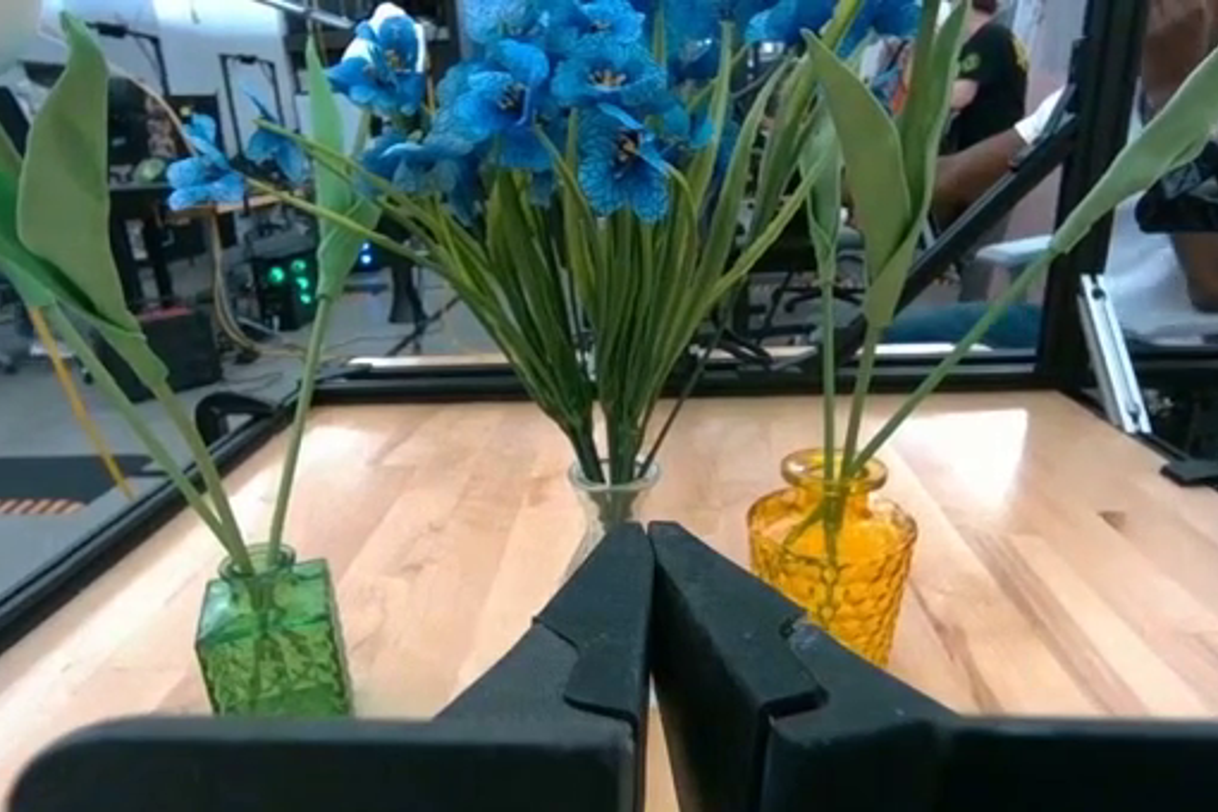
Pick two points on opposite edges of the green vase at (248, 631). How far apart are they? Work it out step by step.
Physical size ≈ 5.4 cm
Opposite edges: (197, 631), (340, 631)
Apparent size = 340 - 197 = 143 px
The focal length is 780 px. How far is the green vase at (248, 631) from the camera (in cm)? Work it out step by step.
Distance from the camera = focal length × physical size / apparent size = 780 × 5.4 / 143 = 29.5 cm
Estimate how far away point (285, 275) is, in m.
4.997
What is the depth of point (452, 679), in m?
0.371
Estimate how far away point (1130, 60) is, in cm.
61.0
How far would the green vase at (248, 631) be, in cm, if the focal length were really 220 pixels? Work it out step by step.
Distance from the camera = focal length × physical size / apparent size = 220 × 5.4 / 143 = 8.3 cm
